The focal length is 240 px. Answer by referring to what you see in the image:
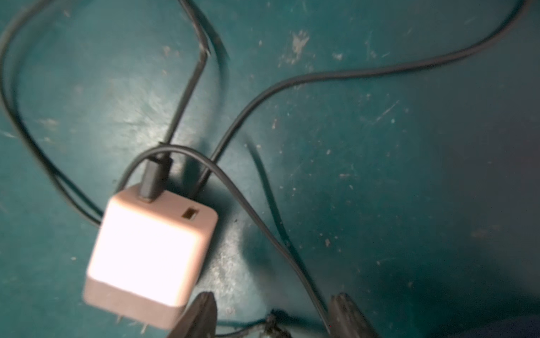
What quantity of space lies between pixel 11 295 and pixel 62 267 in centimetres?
3.7

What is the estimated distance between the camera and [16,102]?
0.120m

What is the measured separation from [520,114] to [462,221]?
50 millimetres

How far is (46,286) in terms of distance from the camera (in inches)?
5.11

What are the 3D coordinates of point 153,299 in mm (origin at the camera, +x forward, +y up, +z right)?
(96, -50, -47)

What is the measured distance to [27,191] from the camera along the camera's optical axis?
0.125m

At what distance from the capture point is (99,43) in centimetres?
11.5

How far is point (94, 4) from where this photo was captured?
0.371ft

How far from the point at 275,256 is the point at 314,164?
48mm

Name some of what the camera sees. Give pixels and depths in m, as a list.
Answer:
- pink plug block (147, 251): 0.094 m

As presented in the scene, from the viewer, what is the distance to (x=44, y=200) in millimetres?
125

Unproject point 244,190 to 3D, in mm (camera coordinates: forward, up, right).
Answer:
(118, -10, -12)

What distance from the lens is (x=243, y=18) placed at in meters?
0.110

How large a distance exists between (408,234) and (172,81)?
0.434 ft

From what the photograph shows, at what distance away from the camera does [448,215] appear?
0.371 feet
